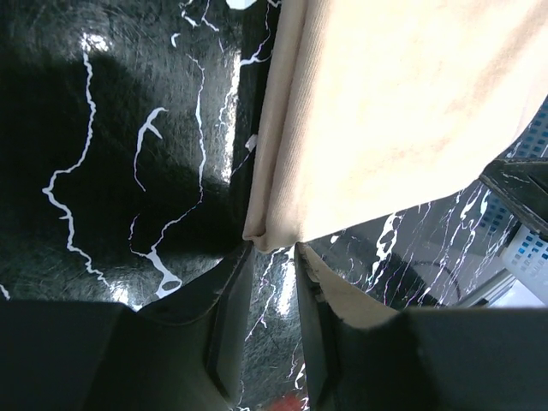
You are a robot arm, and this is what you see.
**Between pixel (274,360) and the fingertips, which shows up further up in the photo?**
the fingertips

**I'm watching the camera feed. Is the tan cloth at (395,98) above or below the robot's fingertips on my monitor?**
above

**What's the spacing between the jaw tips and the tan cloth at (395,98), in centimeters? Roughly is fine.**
9 cm

